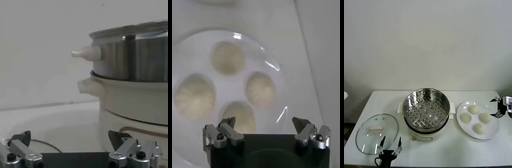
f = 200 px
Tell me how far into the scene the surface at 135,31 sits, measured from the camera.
About 256 mm
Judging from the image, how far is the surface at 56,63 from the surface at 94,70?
About 343 mm
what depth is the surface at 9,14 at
About 624 mm
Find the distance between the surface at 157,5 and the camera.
About 671 mm
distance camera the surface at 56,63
About 677 mm
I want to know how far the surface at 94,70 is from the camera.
About 357 mm
